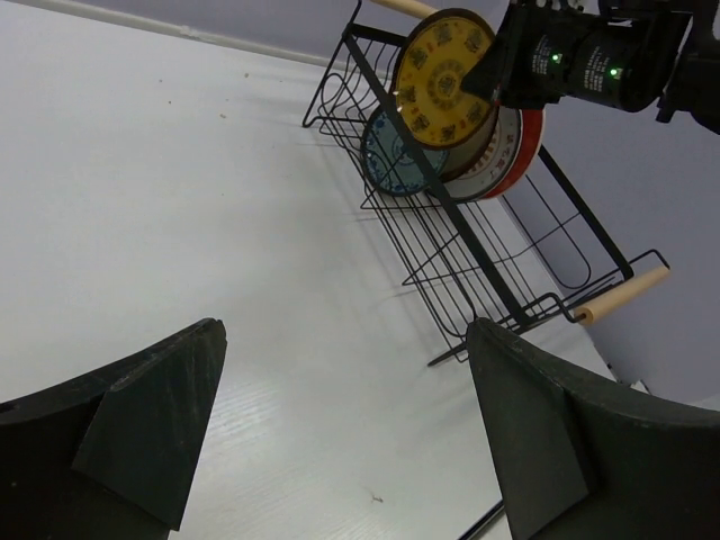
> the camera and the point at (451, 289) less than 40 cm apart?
no
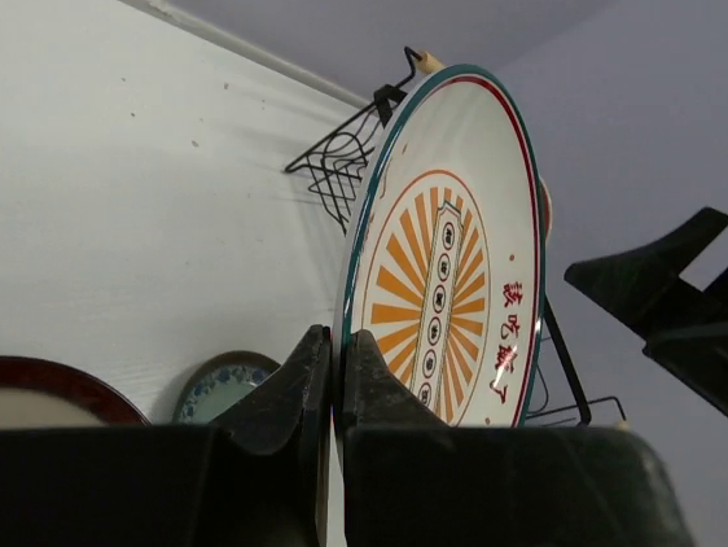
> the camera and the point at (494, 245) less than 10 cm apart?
no
